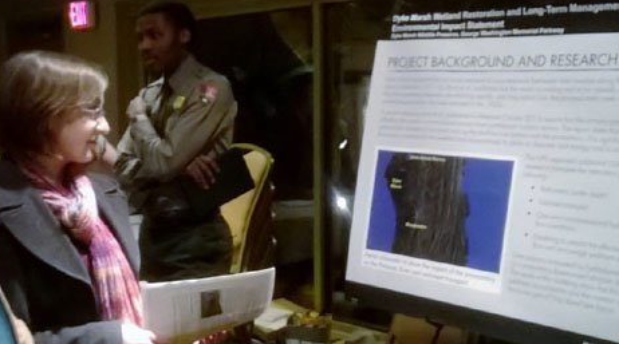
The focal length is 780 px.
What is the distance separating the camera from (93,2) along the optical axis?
441 centimetres

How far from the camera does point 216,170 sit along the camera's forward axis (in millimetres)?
2587

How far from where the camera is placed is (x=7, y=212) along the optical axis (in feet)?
4.70

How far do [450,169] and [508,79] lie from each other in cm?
21

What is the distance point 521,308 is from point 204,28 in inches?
121

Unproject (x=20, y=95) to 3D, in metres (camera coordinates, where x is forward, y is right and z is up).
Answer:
(1.51, -0.56, 0.15)

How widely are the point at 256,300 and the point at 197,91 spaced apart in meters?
1.09

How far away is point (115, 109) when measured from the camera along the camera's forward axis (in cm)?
439

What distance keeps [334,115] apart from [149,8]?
4.02 ft

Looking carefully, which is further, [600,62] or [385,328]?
[385,328]

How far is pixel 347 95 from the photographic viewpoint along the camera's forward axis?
11.7 ft

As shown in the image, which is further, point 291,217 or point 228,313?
point 291,217

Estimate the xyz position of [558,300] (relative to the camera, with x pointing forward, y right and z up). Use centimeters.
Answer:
(143, 46, -24)

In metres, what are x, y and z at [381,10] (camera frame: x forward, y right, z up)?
(3.39, 0.31, 0.70)

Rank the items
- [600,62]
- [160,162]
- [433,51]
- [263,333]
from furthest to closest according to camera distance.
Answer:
1. [263,333]
2. [160,162]
3. [433,51]
4. [600,62]

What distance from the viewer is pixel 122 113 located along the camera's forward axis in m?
4.41

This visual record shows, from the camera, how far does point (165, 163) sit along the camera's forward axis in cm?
252

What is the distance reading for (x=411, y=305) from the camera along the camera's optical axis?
1.65 metres

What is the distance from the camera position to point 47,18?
4878 millimetres

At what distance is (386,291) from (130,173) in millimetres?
1220

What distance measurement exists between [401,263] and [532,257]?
1.03 feet

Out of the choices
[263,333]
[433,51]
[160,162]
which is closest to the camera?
[433,51]
